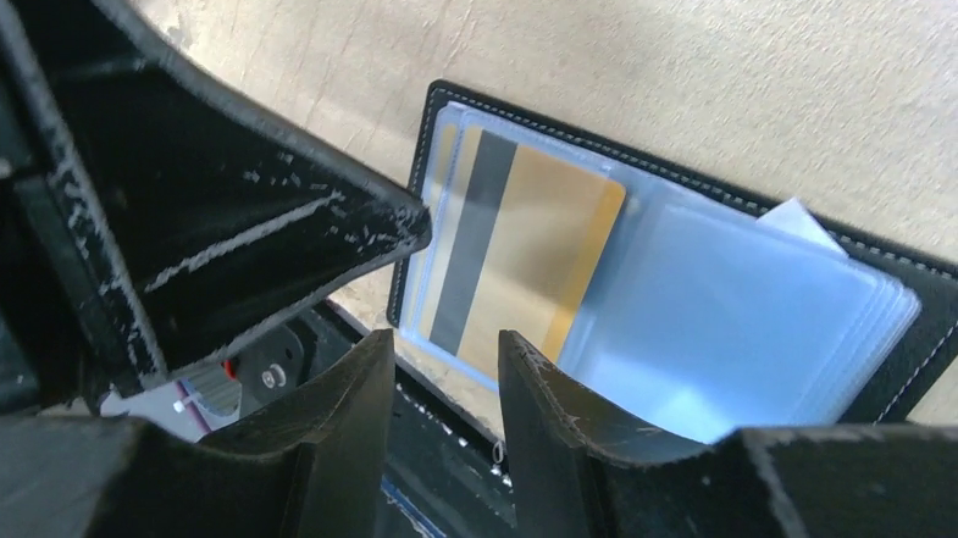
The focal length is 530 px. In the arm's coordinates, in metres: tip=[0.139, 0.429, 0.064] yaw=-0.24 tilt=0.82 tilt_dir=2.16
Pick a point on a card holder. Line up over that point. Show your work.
Card holder: pixel (913, 366)
Where the gripper would land: (520, 302)
Offset right in the picture ≈ 0.101 m
Offset up in the picture ≈ 0.008 m (as if seen from straight overhead; perspective puts the point's pixel below the landing spot)
Picture right, in the arm's axes = (cos(yaw), sin(yaw)) = (cos(-0.24), sin(-0.24)) = (0.971, -0.238)
Picture up, in the arm's axes = (-sin(yaw), cos(yaw)) = (0.238, 0.971)
Move = offset right × picture right + offset up × picture up = 0.101 × (0.971, -0.238) + 0.008 × (0.238, 0.971) = (0.100, -0.016) m
Goal = tip + move = (0.139, 0.429) + (0.100, -0.016) = (0.239, 0.413) m
Distance to move = √(0.100² + (-0.016)²) = 0.101 m
Lined up before moving (within 0.02 m)? 0.101 ≥ 0.02, so no
